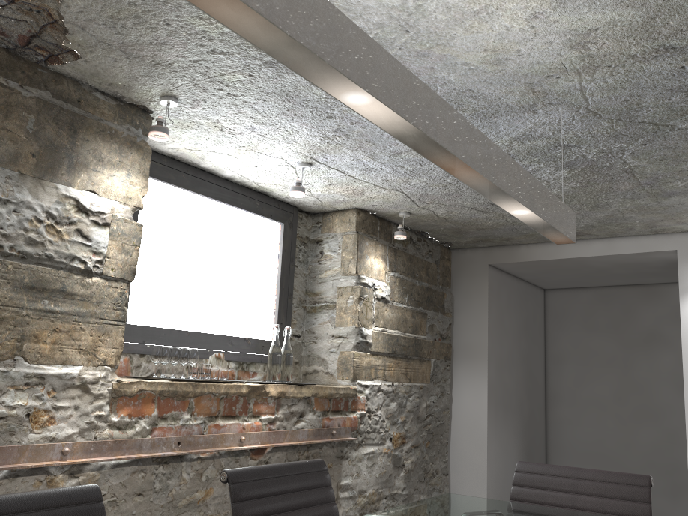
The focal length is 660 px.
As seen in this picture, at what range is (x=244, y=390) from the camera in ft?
10.1

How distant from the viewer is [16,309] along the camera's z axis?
2.23 metres

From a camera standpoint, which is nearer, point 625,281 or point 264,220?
point 264,220

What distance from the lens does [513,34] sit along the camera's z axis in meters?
1.99

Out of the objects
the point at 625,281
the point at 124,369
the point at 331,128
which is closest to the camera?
the point at 331,128

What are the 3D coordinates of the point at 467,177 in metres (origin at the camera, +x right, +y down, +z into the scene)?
(0.32, -0.21, 1.70)

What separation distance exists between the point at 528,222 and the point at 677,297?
402 cm

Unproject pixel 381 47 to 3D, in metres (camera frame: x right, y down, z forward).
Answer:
(0.07, -0.41, 1.28)

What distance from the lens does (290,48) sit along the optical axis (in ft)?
3.54

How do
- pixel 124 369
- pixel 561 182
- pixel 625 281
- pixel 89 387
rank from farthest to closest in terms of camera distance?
pixel 625 281 > pixel 561 182 > pixel 124 369 > pixel 89 387

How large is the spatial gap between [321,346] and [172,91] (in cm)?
198

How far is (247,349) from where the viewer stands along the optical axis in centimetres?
368

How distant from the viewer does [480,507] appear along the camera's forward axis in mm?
2222

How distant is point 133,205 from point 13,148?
20.2 inches

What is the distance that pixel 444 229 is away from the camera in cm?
453

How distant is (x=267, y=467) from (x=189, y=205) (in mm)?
1746

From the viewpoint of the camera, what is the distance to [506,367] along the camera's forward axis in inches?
204

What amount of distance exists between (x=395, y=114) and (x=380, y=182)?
223cm

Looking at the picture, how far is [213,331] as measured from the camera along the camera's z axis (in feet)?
11.5

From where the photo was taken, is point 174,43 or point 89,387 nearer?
point 174,43

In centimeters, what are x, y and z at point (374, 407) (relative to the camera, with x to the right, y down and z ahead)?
(18, 91, 404)

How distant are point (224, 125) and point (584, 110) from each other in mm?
1464

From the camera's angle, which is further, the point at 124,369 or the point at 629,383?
the point at 629,383
